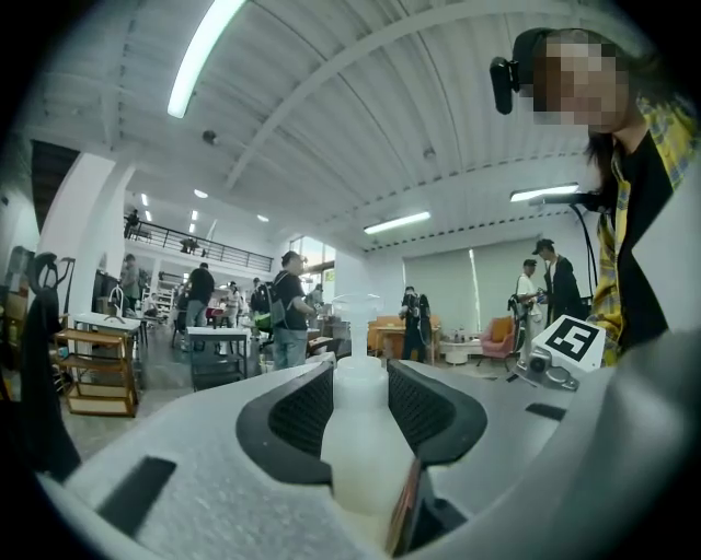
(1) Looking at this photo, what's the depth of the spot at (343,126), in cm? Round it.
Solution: 134
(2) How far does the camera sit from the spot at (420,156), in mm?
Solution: 1698
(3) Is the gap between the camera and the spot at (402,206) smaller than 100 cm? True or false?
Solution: False
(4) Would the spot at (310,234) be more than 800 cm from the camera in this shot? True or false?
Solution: False
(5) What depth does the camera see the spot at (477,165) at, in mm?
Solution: 1655
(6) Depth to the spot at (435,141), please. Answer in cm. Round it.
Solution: 144
